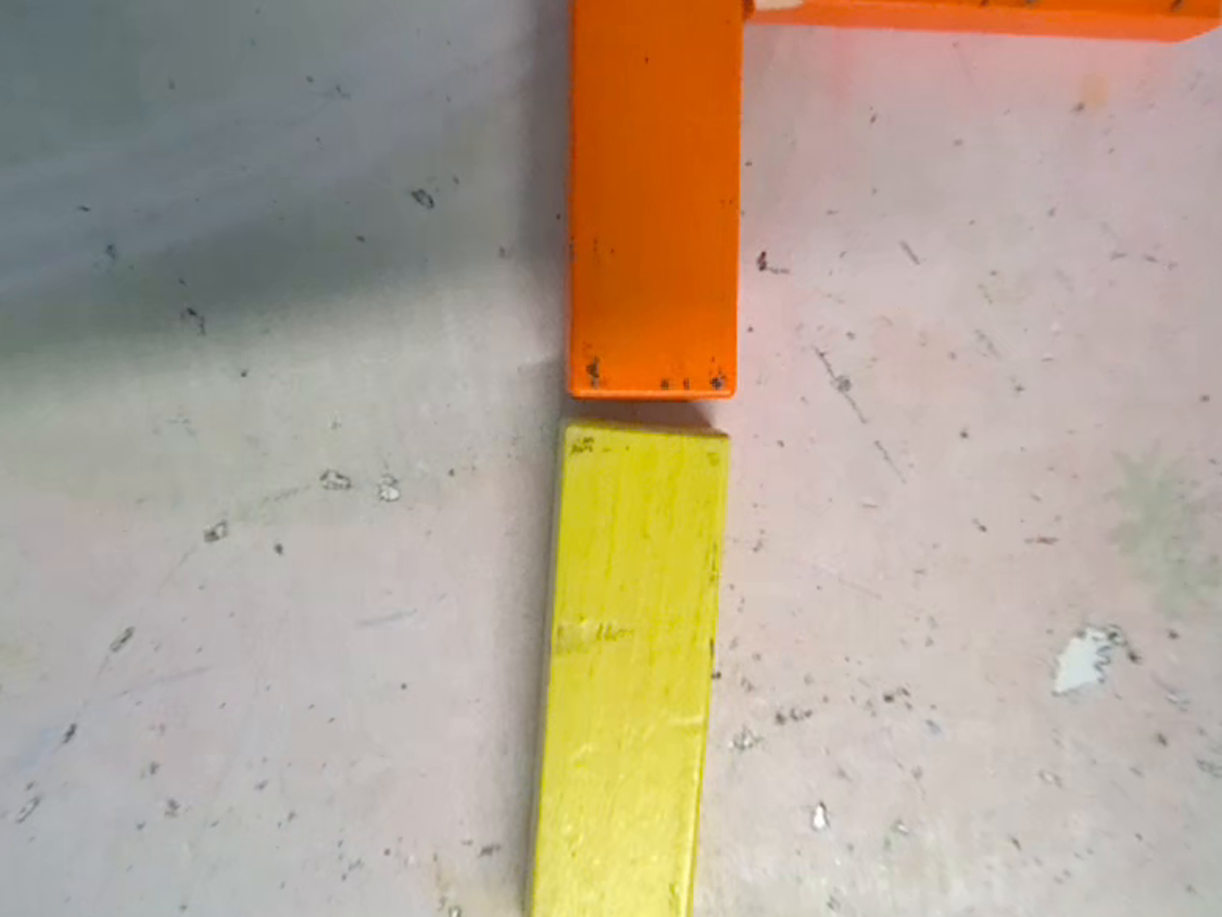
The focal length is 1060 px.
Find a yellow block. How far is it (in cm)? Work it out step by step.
Pixel: (628, 697)
Endpoints: (544, 692), (712, 705)
Apparent size = sqrt((712 - 544)**2 + (705 - 692)**2) = 169 px
Physical size ~ 2.9 cm
Depth = focal length * physical size / apparent size = 1060 * 2.9 / 169 = 18.2 cm
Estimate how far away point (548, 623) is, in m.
0.182
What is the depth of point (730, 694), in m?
0.198
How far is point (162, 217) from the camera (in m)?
0.172
